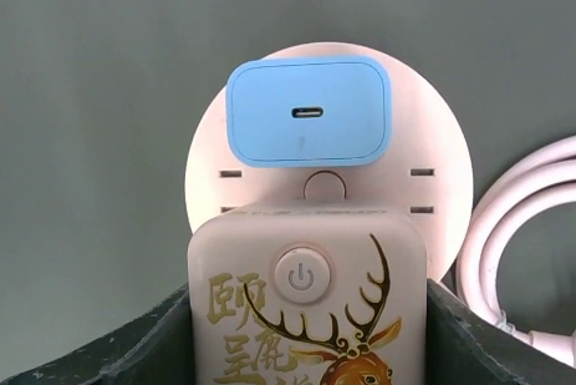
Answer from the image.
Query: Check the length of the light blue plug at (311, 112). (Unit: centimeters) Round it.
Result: Approximately 4 cm
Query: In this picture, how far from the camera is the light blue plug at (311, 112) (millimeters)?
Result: Approximately 130 mm
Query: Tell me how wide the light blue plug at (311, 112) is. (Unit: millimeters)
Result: Approximately 28 mm
